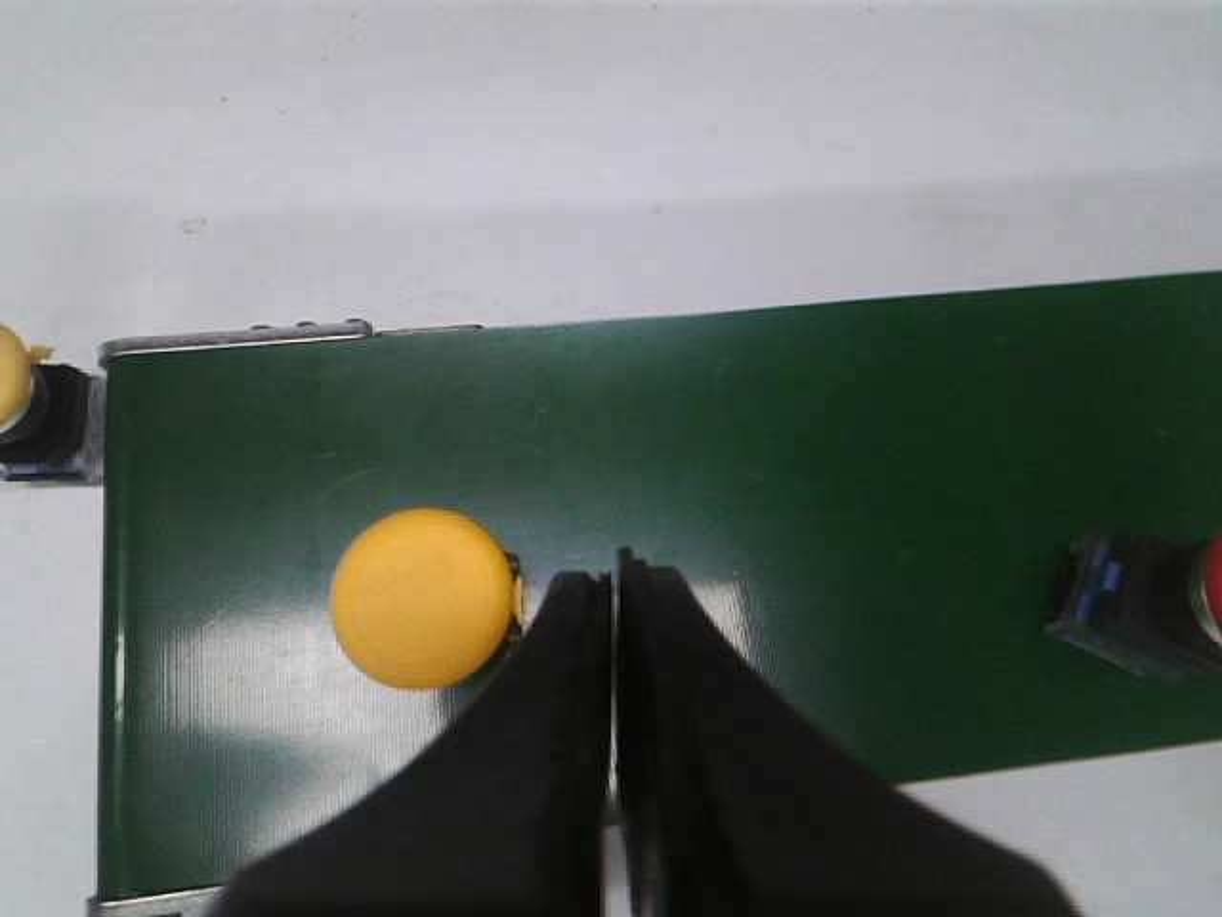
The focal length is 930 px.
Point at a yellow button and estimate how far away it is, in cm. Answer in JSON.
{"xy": [422, 587], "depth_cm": 22.1}
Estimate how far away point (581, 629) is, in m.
0.10
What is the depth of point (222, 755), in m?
0.25
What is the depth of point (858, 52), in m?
0.40
